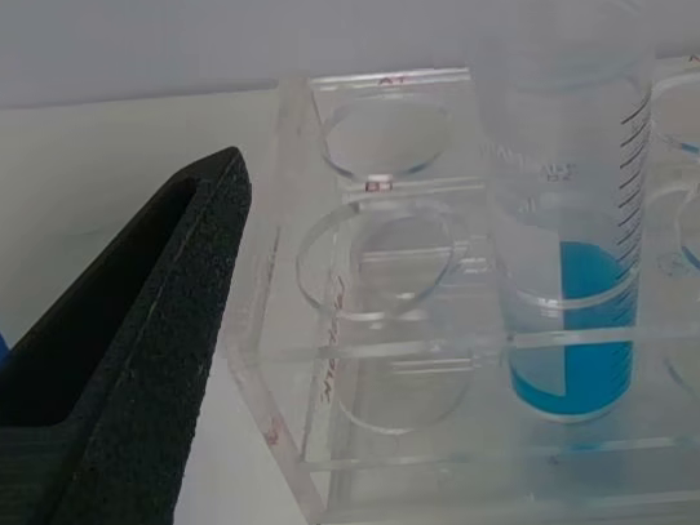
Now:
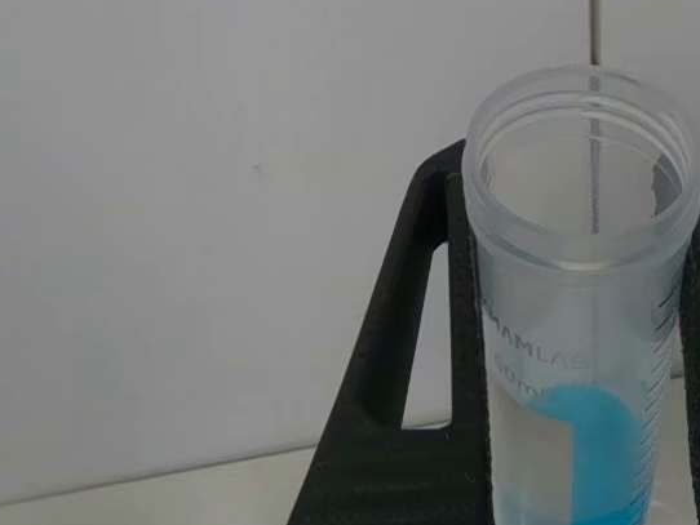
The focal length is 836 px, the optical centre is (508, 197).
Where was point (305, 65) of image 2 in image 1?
out of view
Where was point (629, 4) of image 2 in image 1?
out of view
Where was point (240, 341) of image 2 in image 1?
out of view
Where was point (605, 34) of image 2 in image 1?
out of view
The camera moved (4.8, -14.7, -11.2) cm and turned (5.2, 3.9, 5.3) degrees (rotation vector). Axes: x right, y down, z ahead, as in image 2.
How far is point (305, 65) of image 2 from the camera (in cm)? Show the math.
In image 1: out of view, so can't triangulate
Estimated depth: about 29.8 cm
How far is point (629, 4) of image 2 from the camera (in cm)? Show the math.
In image 1: out of view, so can't triangulate
Estimated depth: about 30.4 cm
